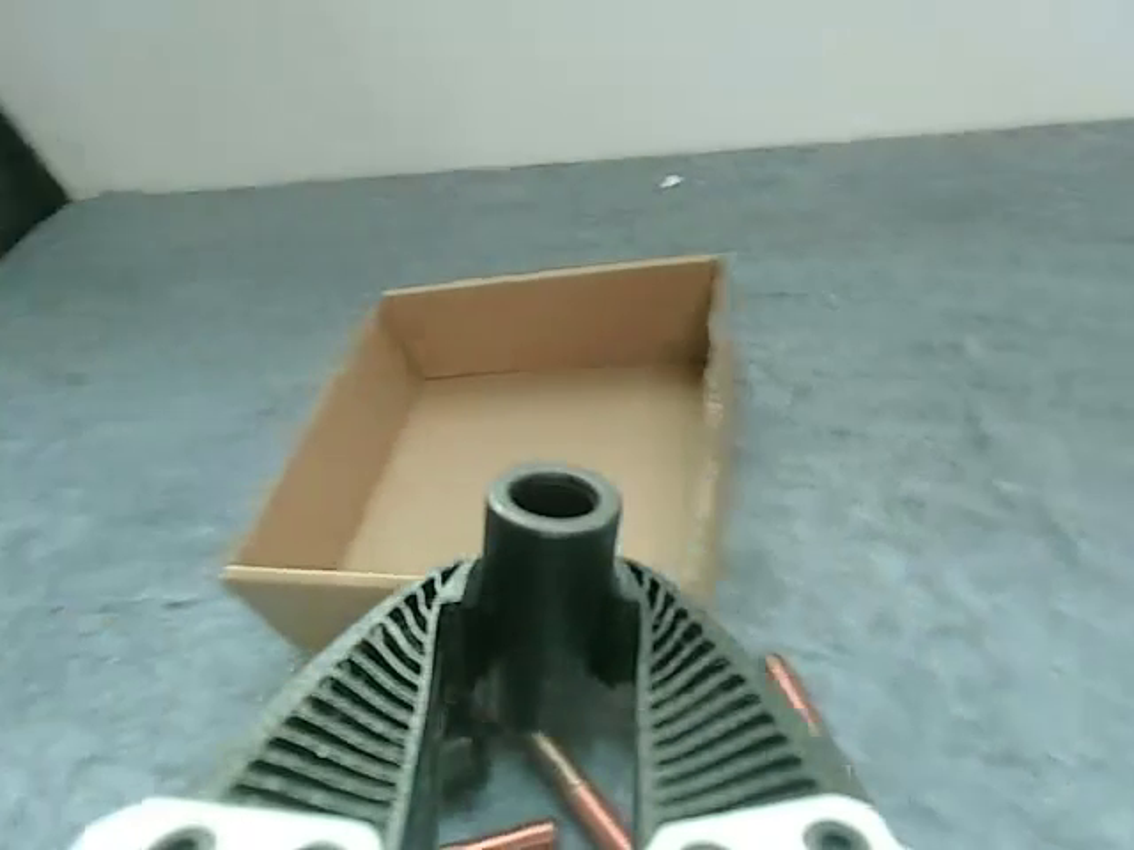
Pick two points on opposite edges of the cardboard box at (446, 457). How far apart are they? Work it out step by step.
True span: about 16.0 cm
Opposite edges: (279, 481), (725, 417)
Apparent span = sqrt((725 - 279)^2 + (481 - 417)^2) = 451 px
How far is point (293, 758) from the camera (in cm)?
8.1
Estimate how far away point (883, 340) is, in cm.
32.6
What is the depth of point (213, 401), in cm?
42.6
